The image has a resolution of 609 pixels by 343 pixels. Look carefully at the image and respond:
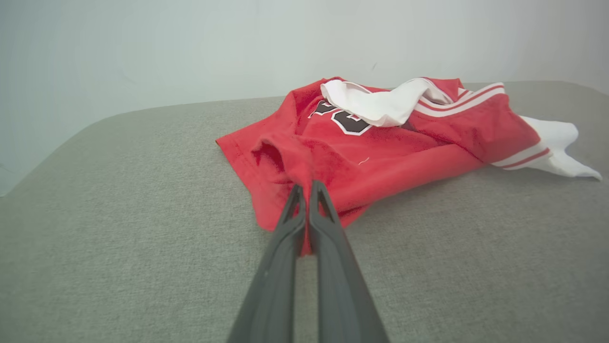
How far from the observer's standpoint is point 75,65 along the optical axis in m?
0.47

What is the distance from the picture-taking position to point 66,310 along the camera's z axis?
145 millimetres

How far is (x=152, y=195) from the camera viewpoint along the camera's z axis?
0.21 meters

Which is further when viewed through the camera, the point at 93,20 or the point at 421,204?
the point at 93,20

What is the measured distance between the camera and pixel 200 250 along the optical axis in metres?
0.17

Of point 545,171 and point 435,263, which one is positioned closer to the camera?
point 435,263

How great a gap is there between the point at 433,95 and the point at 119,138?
0.40 metres

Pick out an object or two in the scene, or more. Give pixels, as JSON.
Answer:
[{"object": "garment", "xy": [380, 157]}]

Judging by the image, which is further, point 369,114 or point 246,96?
point 246,96

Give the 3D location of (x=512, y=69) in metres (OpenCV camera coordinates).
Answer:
(0.587, -0.320, 0.619)

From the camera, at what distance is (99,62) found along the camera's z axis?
1.571ft

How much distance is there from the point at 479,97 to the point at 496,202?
0.329 ft

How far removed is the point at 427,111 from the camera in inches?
9.13

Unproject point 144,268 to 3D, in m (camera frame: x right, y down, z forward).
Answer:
(-0.120, 0.065, 0.165)

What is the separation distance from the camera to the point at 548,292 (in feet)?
0.50

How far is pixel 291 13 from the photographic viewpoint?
1.582 ft

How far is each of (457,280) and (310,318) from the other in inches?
4.23

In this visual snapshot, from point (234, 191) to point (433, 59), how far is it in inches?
24.71
